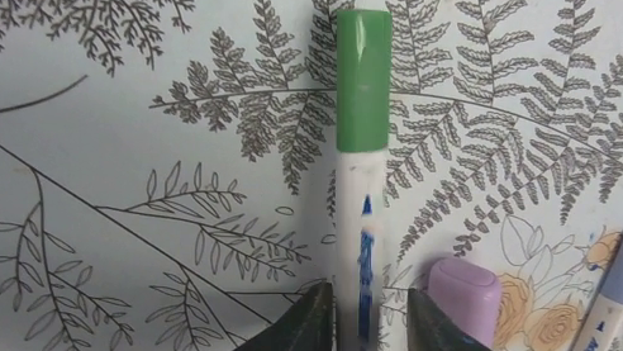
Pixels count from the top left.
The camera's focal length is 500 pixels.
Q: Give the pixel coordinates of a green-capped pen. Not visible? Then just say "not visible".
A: [356, 222]
